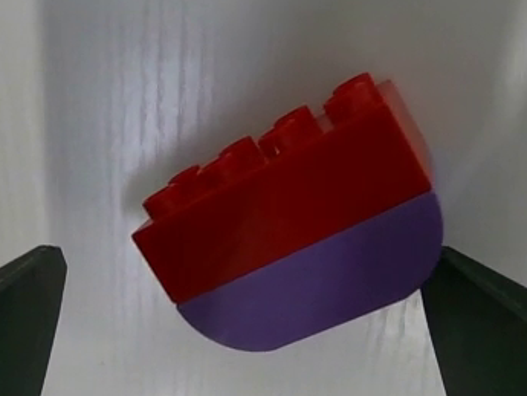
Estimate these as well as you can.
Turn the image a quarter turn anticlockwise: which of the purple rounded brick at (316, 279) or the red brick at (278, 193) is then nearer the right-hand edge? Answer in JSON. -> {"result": "the purple rounded brick"}
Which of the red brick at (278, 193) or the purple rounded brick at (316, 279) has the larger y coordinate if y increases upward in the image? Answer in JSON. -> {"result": "the red brick"}
